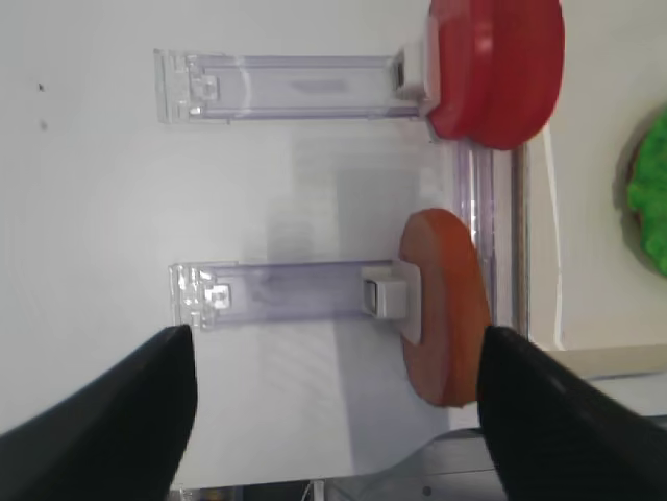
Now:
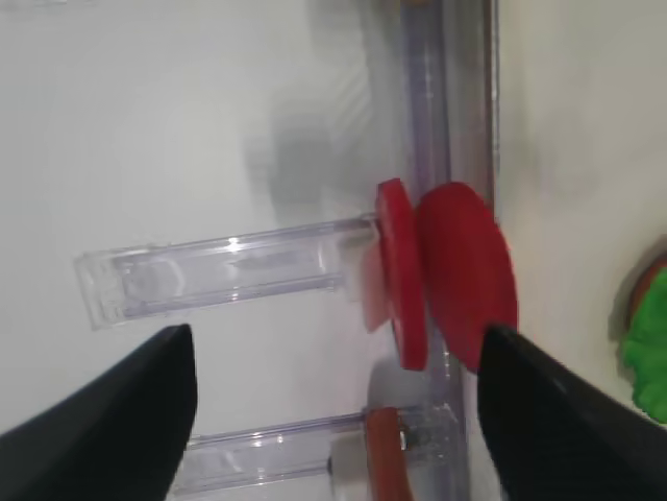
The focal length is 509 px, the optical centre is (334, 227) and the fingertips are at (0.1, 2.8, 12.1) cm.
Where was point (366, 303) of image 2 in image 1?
[429, 73]
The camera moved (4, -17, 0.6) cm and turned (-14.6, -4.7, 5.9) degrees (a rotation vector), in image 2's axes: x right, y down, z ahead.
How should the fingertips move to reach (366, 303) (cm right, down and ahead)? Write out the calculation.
Same point in image 1: (429, 73)
Lens distortion: small
Corrected for the turn = (429, 73) rotated by (14.6, 4.7, -5.9) degrees = (462, -102)
Disparity in y = -102 - 303 = -405 px
Pixels from centre = -102 - 227 = -329 px
Depth = (focal length * move down - pixels from centre * move ahead) / disparity = (509 * (-17) - (-329) * 0.6) / (-405) = (-8653 - (-197.4)) / (-405) = -8455.6 / (-405) = 20.9 cm
Right of the camera = (x - centre x) * depth / focal length = (366 - 334) * 20.9 / 509 = 1.3 cm
Down from the camera = (y - centre y) * depth / focal length = (303 - 227) * 20.9 / 509 = 3.1 cm
Offset = (right, down, depth) - fingertips = (1.3, 3.1, 20.9) - (0.1, 2.8, 12.1) = (1.2, 0.3, 8.8) cm
Is that point where the fingertips would close? no
